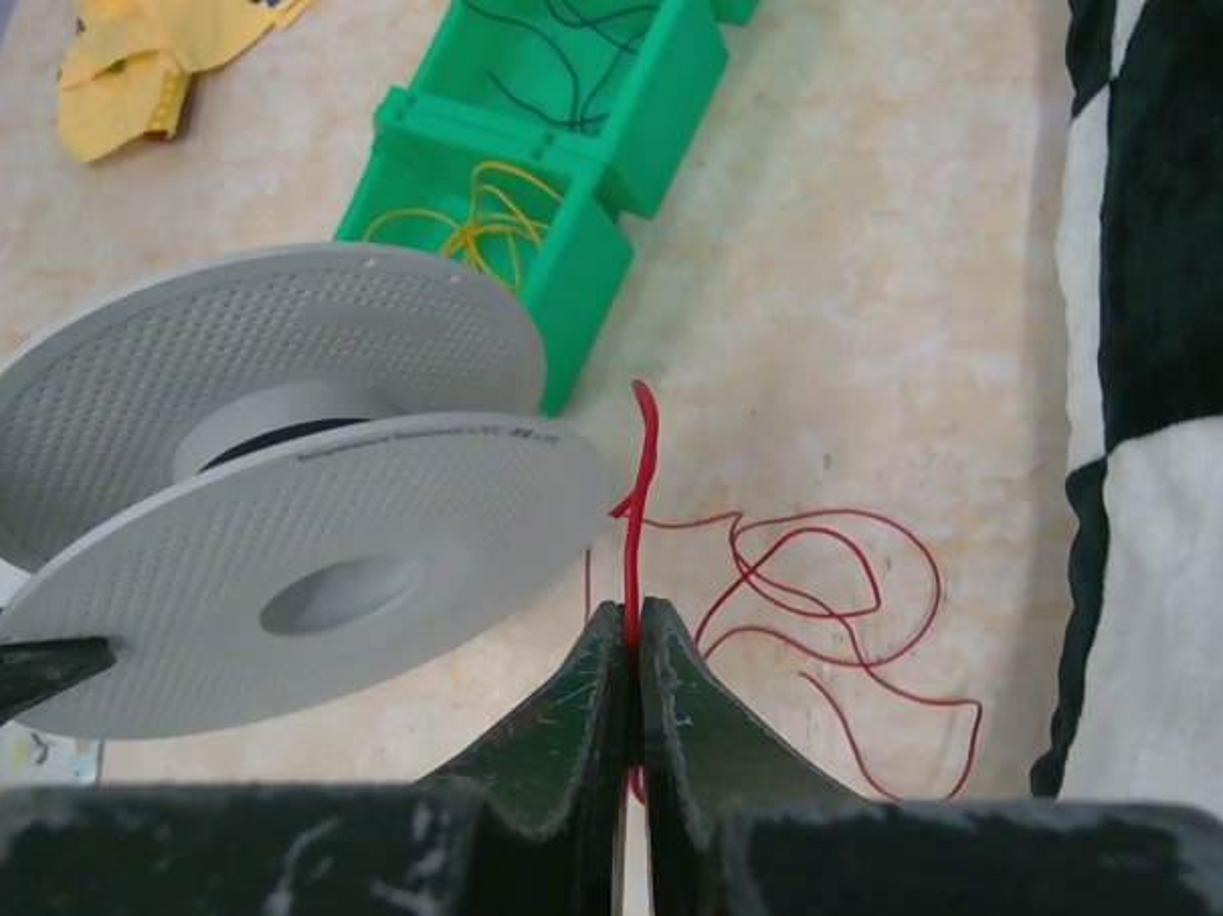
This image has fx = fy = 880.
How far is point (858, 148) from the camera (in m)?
0.446
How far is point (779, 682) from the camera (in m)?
0.402
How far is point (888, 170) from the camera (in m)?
0.438
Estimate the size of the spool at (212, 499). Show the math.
Actual size ≈ 18.9 cm
Edges: (19, 564), (538, 391)
Apparent size = √((538 - 19)² + (564 - 391)²) = 547 px
